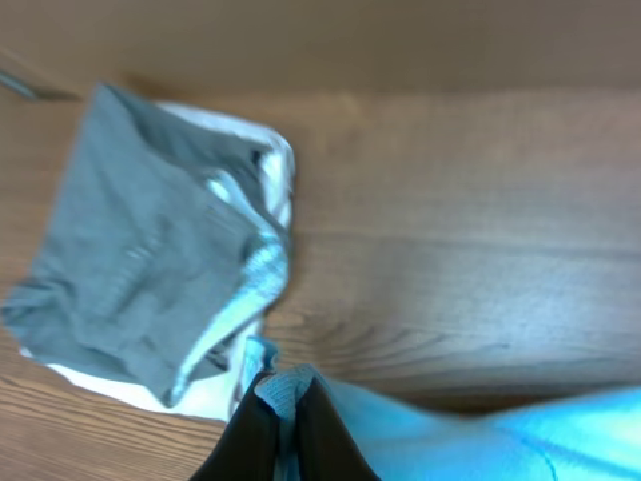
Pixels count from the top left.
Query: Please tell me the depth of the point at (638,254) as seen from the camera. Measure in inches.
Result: About 15.4 inches.
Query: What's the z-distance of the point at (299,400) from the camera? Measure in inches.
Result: About 3.1 inches.
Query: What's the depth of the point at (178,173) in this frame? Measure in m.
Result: About 0.360 meters.
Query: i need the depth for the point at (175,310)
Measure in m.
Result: About 0.375 meters.
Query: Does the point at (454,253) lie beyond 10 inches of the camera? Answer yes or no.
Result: Yes.
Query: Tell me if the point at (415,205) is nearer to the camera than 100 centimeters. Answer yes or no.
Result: Yes.
